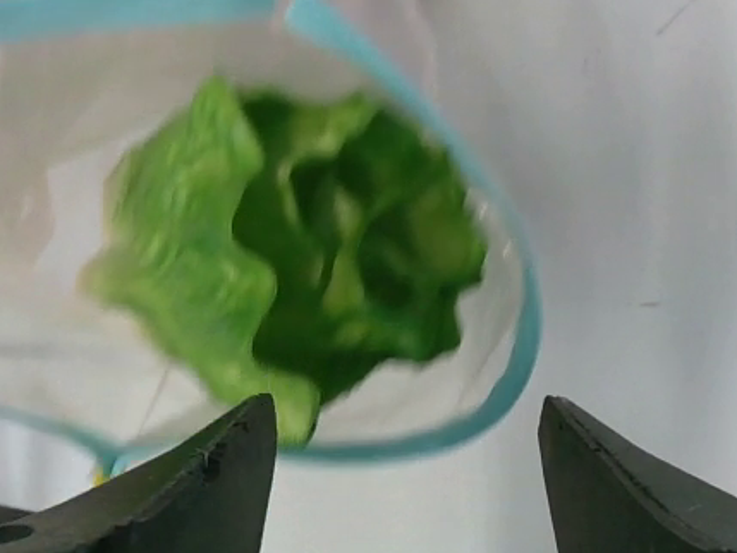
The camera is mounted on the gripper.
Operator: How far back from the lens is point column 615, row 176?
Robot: ~13.4 in
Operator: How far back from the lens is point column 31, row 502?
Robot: ~24.6 in
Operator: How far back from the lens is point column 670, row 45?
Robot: ~13.0 in
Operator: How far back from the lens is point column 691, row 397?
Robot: ~12.2 in
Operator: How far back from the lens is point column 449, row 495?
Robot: ~15.0 in
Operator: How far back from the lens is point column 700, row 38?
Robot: ~12.7 in
